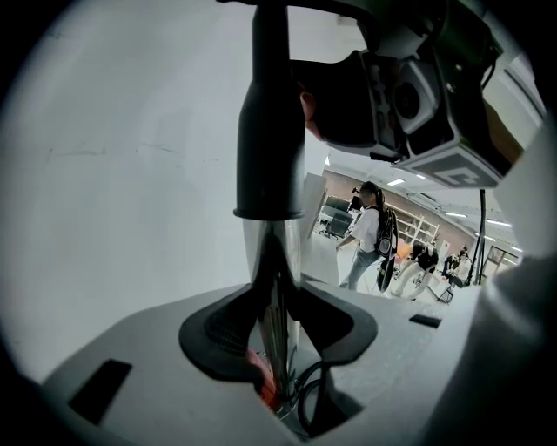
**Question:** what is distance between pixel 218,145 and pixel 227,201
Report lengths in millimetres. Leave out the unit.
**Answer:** 150

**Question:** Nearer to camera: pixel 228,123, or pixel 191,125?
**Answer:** pixel 191,125

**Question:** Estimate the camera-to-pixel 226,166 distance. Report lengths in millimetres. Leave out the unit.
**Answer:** 305

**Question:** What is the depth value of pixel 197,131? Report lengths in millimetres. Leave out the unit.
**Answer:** 202

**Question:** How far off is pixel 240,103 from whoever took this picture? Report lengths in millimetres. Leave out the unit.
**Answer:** 248

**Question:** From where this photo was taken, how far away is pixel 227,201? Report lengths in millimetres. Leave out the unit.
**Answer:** 355

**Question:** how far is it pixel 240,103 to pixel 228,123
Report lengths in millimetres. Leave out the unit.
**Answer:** 65

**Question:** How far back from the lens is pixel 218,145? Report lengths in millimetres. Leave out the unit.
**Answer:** 257

